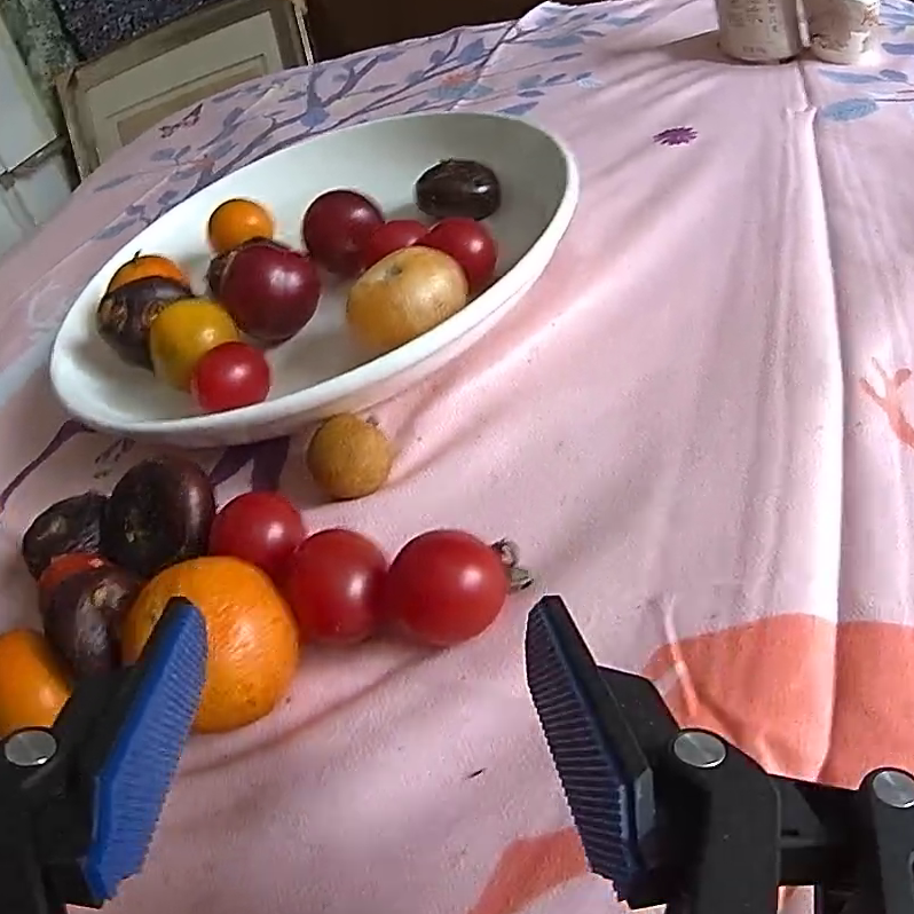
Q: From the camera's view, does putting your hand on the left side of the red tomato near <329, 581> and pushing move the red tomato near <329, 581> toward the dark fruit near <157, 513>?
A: no
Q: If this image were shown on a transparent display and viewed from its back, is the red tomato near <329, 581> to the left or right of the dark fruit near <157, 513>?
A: left
